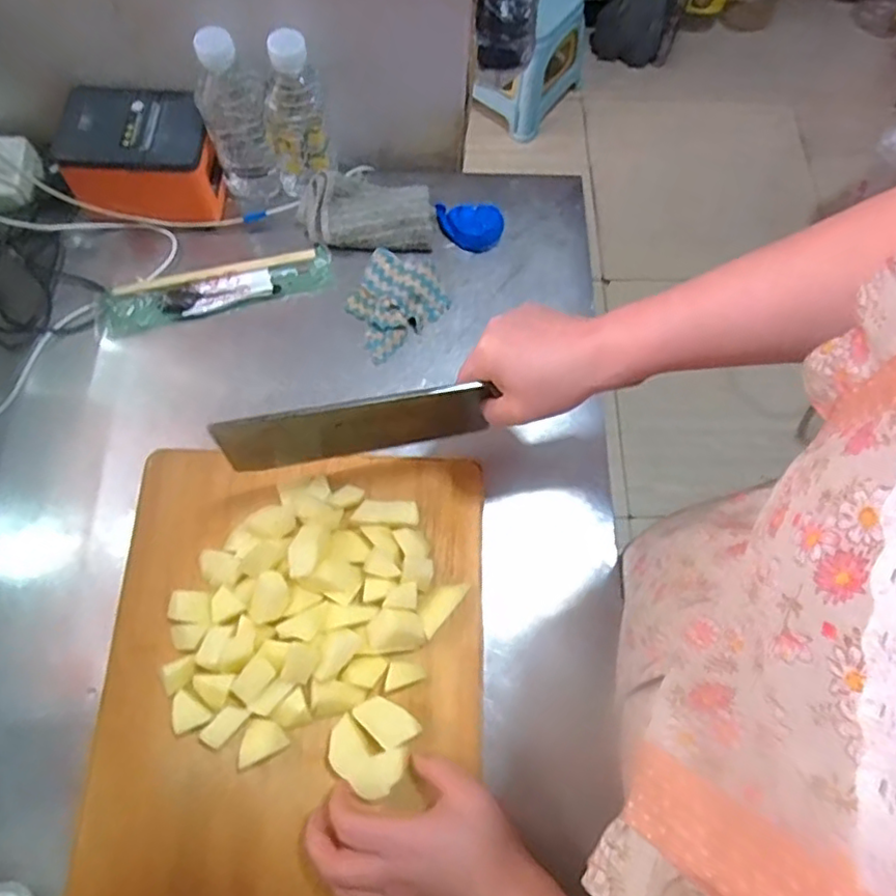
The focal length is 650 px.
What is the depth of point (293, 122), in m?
0.59
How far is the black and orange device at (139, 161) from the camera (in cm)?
64.5
